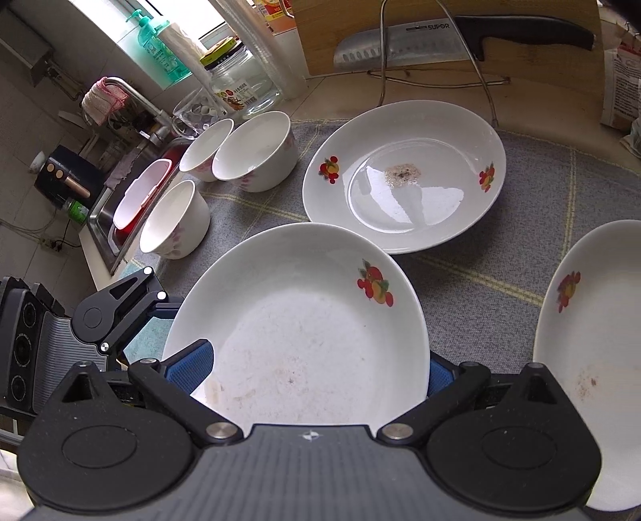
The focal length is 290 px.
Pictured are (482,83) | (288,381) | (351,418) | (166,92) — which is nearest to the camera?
(351,418)

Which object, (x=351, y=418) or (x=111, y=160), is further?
(x=111, y=160)

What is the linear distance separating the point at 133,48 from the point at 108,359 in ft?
3.024

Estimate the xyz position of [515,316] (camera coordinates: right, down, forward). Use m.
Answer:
(0.136, 0.028, 0.162)

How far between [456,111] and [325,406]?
267 millimetres

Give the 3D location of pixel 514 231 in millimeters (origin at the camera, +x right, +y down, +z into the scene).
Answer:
(154, -32, 185)

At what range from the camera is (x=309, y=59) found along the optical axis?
1.043ft

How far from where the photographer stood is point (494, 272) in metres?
0.183

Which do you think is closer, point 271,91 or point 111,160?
point 271,91

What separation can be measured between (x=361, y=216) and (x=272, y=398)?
170 millimetres

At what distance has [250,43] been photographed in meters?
0.358

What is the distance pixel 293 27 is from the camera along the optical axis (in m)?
0.362

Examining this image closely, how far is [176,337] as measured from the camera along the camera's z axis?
174 mm

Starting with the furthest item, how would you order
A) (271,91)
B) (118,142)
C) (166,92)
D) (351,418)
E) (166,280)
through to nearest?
1. (118,142)
2. (166,92)
3. (271,91)
4. (166,280)
5. (351,418)

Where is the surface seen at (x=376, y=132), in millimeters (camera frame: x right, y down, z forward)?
(68, -146, 277)

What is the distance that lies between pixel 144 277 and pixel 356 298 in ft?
0.543

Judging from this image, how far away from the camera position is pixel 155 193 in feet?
1.798

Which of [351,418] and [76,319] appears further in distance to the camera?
[76,319]

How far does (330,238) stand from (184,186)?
0.983ft

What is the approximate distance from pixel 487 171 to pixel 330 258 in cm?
15.5

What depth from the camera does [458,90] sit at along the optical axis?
0.896ft

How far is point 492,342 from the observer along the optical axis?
164 millimetres

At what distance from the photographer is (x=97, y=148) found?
114.3cm
